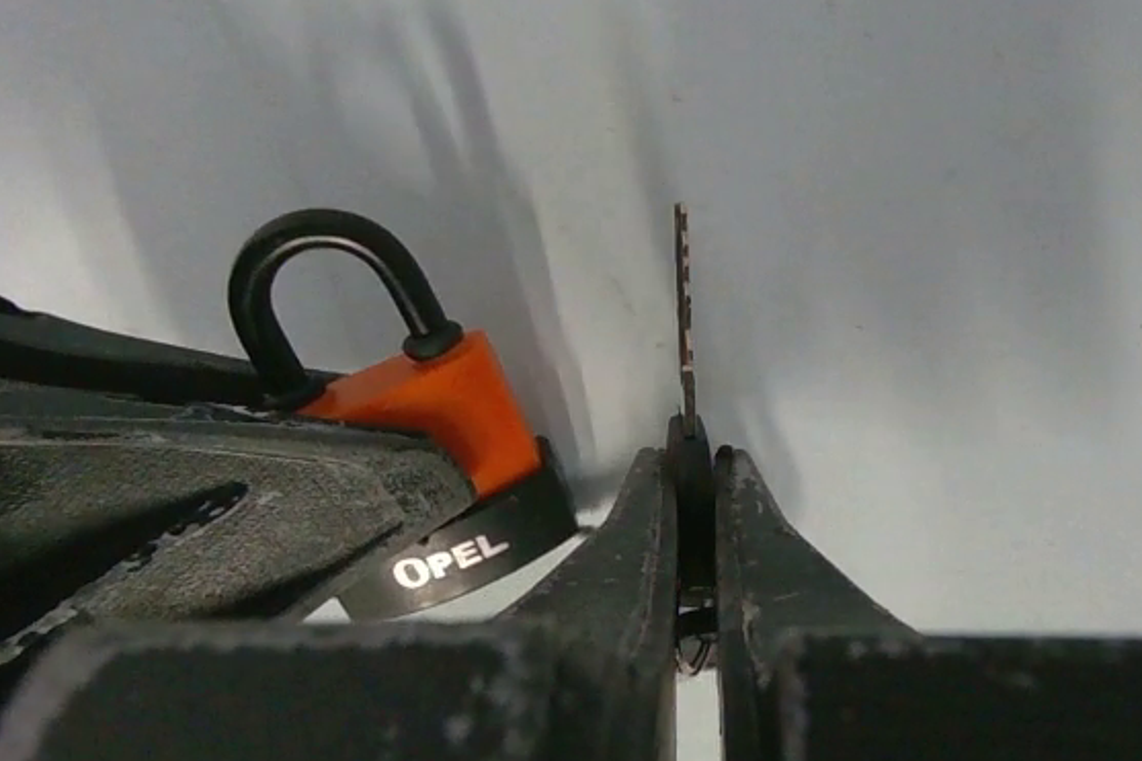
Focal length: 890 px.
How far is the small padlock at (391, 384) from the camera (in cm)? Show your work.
Physical size ≈ 5.8 cm
Edges: (254, 233), (491, 495)
Size in pixels = sqrt((491 - 254)^2 + (495 - 233)^2) = 353 px
Depth = focal length * physical size / size in pixels = 890 * 5.8 / 353 = 14.6 cm
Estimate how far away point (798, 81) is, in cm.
14.5
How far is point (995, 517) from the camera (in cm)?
14.7
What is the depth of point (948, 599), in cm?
15.3
